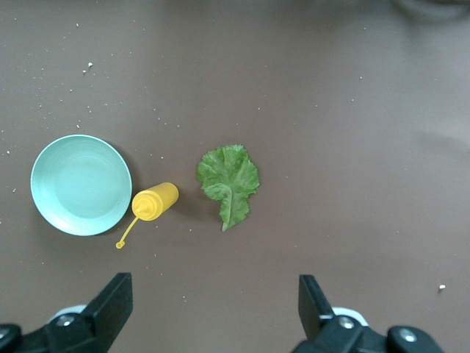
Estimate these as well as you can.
Prompt: When the lettuce leaf is spotted after the yellow squeeze bottle @ (x=152, y=201) during a straight side-to-side glance across the photo, toward which side, left or right, is the glance moving?
Response: right

Prompt: If a reach ended at the yellow squeeze bottle @ (x=152, y=201) instead of the lettuce leaf, which way must the arm go to fix it, right or left?
Response: right

